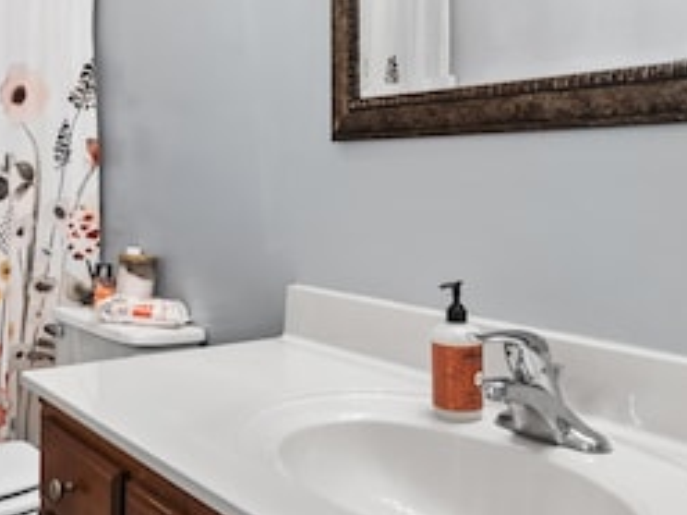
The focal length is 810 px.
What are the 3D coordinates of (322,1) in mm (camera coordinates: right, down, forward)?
(-42, -483, 1496)

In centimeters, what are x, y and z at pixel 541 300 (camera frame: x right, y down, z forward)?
(27, 5, 121)

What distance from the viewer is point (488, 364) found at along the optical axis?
1266mm

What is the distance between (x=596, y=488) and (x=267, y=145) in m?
0.95

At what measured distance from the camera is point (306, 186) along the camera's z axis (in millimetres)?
1578

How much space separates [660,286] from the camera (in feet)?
3.55

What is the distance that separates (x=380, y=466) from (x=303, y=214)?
22.8 inches

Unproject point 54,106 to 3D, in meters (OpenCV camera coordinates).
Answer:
(-0.80, -0.41, 2.12)

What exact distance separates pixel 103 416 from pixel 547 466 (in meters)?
0.54

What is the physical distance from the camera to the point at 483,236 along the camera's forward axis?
1267 mm

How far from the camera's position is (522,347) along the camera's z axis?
1.11 m

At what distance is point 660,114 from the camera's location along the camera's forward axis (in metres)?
1.05

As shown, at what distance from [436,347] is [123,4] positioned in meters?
1.44

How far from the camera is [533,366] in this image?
110cm

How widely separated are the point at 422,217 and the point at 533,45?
1.07ft

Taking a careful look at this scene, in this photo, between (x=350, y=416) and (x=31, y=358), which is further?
(x=31, y=358)

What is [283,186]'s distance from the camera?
163 centimetres

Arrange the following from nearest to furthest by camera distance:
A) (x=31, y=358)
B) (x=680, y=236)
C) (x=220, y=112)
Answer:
(x=680, y=236) → (x=220, y=112) → (x=31, y=358)

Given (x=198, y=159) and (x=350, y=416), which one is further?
(x=198, y=159)

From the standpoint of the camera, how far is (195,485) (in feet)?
2.87

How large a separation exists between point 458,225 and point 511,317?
16cm

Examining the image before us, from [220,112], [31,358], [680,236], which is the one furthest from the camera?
[31,358]

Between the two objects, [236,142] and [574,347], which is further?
[236,142]
